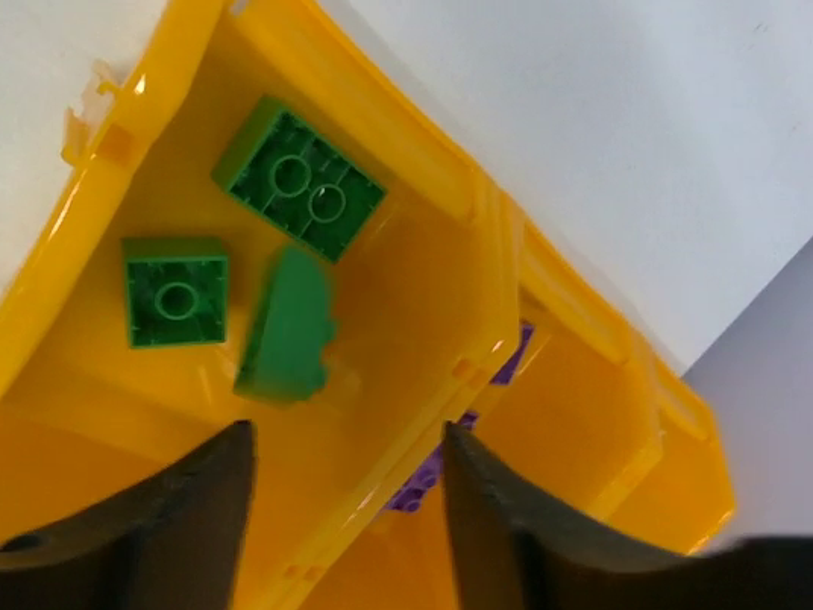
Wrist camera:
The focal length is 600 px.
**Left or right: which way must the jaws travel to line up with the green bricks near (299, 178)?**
left

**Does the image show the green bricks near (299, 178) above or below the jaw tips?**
above

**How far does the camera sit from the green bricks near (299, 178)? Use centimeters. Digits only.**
18.8

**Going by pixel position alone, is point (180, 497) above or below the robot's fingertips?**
below

